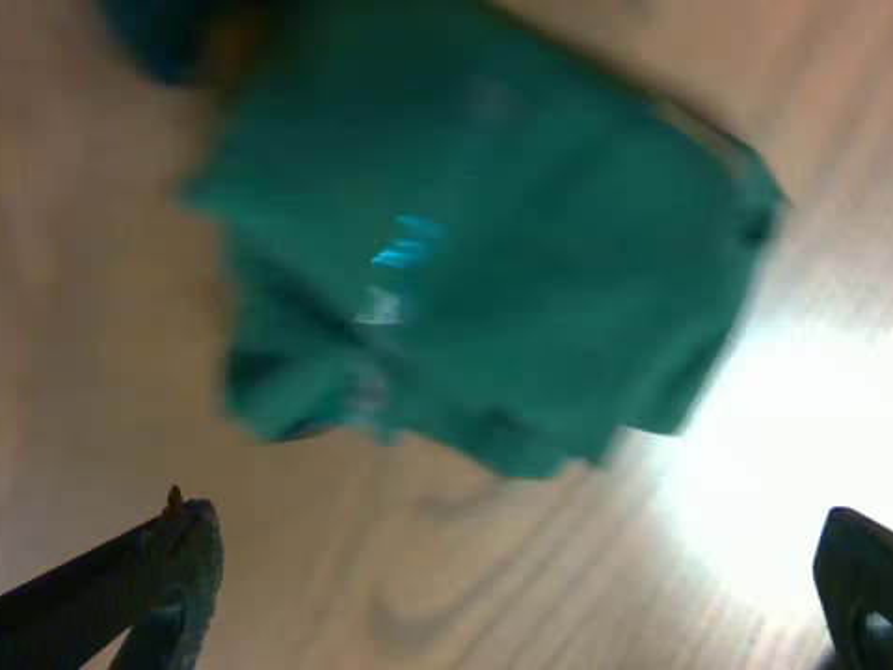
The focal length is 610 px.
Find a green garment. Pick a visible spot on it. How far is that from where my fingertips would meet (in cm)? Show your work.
Where the fingertips would meet: pixel (516, 554), depth ≈ 9.5 cm
Green garment: pixel (417, 112), depth ≈ 18.5 cm
Forward = object depth - fingertip depth = 18.5 - 9.5 = 9.0 cm
Right of the fingertips ≈ -3.0 cm
Down from the fingertips ≈ -10.2 cm
Straight-line distance = √(forward² + right² + down²) = √(9.0² + (-3.0)² + (-10.2)²) = 13.9 cm
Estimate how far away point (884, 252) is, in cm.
21.3
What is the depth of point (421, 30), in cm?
18.8
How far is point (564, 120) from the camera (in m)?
0.191
